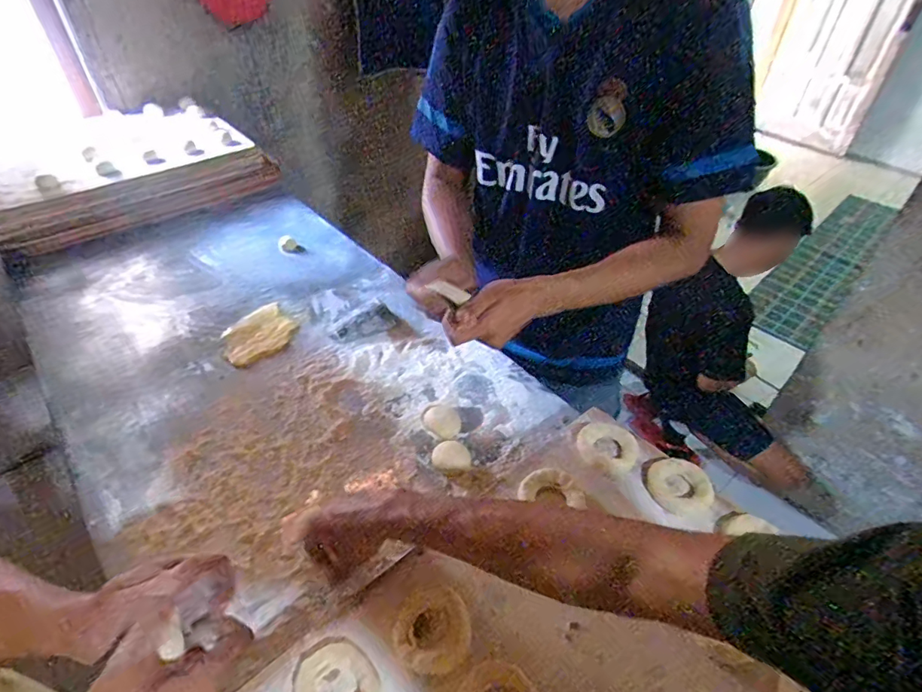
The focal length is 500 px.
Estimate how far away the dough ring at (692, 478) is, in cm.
61.1
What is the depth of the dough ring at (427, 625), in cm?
46.6
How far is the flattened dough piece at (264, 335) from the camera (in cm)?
88.4
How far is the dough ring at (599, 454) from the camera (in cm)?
64.4
